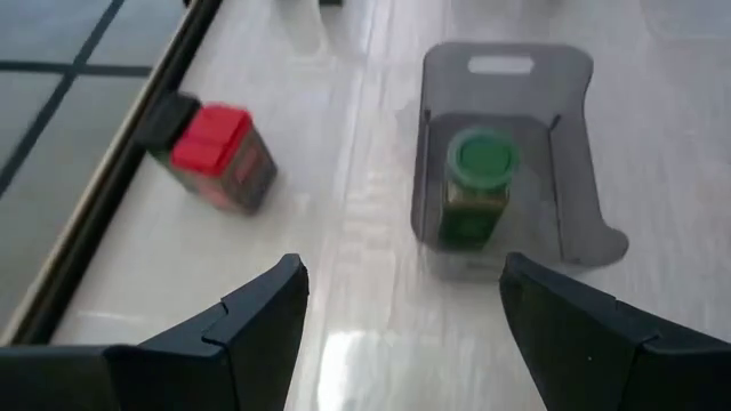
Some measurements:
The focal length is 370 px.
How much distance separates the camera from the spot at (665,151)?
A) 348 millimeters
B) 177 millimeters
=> A)
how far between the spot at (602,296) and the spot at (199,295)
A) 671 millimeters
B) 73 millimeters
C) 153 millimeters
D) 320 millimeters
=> D)
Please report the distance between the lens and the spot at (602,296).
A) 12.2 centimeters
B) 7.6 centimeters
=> B)
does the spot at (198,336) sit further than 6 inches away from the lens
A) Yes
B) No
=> B)
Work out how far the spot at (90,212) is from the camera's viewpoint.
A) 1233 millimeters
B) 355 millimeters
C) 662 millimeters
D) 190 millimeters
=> B)
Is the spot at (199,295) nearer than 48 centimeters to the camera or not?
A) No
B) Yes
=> B)
